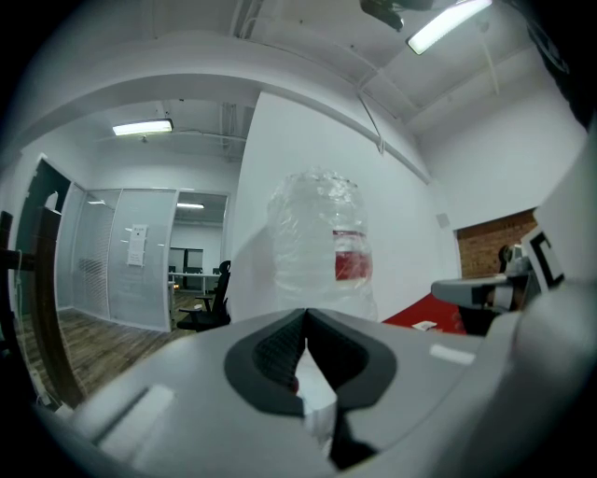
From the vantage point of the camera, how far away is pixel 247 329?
0.070 m

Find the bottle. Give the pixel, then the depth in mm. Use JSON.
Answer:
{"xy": [322, 247], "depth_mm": 264}

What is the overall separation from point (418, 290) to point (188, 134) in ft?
11.672

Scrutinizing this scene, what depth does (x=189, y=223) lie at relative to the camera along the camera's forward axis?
4.191 meters

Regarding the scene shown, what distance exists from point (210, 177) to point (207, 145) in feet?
1.990

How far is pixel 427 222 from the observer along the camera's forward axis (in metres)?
1.199

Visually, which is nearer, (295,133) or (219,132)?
(295,133)

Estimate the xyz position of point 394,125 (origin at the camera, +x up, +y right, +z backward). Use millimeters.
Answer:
(1467, 1219, -1329)

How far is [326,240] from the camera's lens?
0.873 ft

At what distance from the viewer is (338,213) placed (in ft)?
0.916

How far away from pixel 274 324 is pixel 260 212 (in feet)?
1.483

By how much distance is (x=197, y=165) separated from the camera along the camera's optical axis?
2.055m

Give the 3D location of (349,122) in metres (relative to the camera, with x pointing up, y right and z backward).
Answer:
(0.886, 0.375, -0.866)

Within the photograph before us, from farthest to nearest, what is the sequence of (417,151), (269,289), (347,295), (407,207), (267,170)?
(417,151) > (407,207) > (267,170) > (269,289) > (347,295)

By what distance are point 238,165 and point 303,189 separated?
2.771 metres

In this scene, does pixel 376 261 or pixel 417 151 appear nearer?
pixel 376 261

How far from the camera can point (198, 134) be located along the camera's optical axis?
1.574 m

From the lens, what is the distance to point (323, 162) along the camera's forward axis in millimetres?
668
